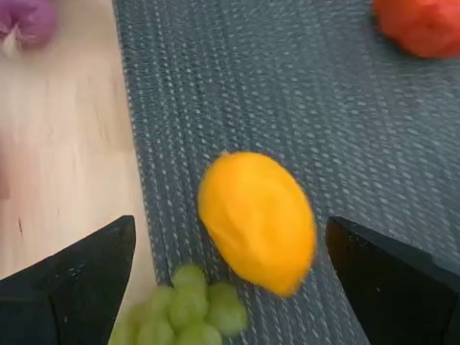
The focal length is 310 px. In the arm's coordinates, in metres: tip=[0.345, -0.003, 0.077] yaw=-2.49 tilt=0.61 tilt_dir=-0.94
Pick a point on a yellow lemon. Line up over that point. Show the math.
Yellow lemon: at (256, 212)
Spot straight below the gripper: (226, 235)
Gap right in the image: about 0.013 m
Gap up in the image: about 0.011 m
Image right, in the arm's axes = (cos(yaw), sin(yaw)) = (cos(-2.49), sin(-2.49)) = (-0.795, -0.606)
Image up, in the arm's axes = (-sin(yaw), cos(yaw)) = (0.606, -0.795)
Move = gap right * image right + gap up * image up = 0.013 * (-0.795, -0.606) + 0.011 * (0.606, -0.795) = (-0.004, -0.017) m
New position = tip + move = (0.345, -0.003) + (-0.004, -0.017) = (0.341, -0.020) m
Length of the move = sqrt((-0.004)^2 + (-0.017)^2) = 0.017 m
Lined up before moving (within 0.02 m)? 0.017 < 0.02, so yes
